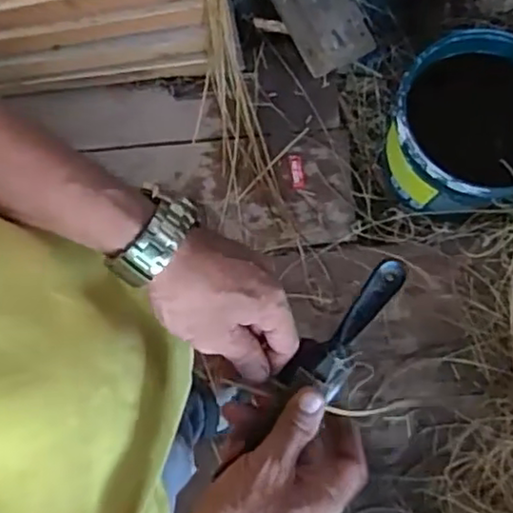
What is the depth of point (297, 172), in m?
1.35
